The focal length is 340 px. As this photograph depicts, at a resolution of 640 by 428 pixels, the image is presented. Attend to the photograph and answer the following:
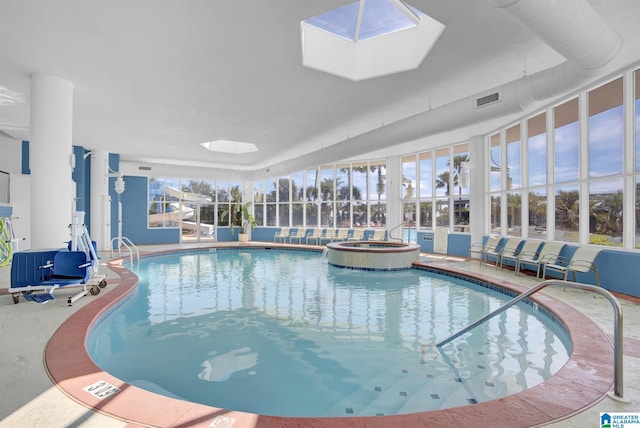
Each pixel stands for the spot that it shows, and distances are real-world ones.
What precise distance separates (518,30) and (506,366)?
4297 millimetres

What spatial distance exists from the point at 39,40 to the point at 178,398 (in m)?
5.32

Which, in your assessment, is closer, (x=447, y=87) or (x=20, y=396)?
(x=20, y=396)

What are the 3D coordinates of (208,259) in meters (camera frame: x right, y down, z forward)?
(-3.90, 1.59, 11.78)

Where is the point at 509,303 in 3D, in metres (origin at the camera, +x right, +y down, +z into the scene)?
(1.71, 0.81, 3.04)

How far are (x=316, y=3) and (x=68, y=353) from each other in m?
4.52

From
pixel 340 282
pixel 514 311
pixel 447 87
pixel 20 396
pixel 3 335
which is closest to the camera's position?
pixel 20 396

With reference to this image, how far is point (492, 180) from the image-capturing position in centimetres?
1056

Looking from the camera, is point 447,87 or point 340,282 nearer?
point 447,87

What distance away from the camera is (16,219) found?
998cm

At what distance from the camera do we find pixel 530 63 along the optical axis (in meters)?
5.64

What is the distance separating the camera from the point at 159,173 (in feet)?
51.1

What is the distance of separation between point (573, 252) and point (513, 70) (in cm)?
404

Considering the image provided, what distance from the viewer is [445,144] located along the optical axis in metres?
12.3

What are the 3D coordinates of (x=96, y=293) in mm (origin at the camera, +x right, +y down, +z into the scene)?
(-3601, 1281, 5422)

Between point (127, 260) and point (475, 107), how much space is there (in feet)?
34.1

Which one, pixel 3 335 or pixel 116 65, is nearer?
pixel 3 335

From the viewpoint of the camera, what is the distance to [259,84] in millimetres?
6520

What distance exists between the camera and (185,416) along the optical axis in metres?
2.14

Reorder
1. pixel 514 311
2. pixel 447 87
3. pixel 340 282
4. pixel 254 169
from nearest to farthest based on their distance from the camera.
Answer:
pixel 514 311 < pixel 447 87 < pixel 340 282 < pixel 254 169

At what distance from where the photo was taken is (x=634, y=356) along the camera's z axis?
3191 millimetres

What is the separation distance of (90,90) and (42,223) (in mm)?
2768

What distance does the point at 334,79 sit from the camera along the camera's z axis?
6.21 m
